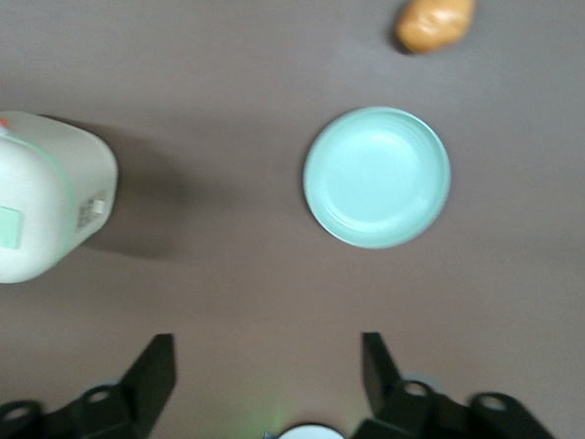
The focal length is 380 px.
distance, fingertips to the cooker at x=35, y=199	34.4 cm
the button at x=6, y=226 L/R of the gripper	left
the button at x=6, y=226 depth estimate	38.2 cm
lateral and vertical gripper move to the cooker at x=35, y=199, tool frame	left 25.5 cm, then up 2.9 cm
